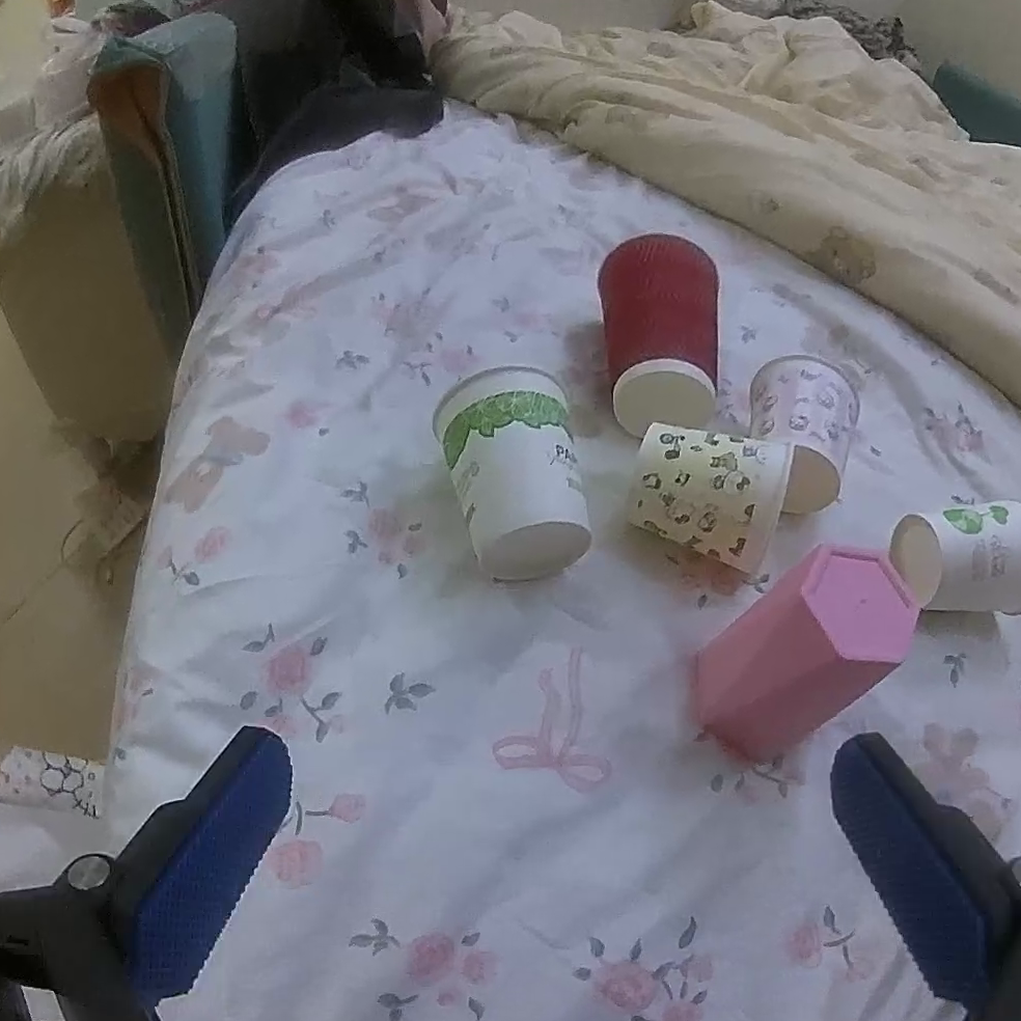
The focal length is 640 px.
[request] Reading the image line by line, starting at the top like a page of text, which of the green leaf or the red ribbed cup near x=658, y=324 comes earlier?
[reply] the red ribbed cup
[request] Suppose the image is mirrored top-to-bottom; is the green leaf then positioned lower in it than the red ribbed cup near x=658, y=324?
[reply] no
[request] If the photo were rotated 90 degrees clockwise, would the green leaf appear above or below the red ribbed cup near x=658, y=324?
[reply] below
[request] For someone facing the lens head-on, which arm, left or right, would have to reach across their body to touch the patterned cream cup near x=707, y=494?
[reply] right
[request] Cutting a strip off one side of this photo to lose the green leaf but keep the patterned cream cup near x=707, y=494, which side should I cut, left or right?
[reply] right
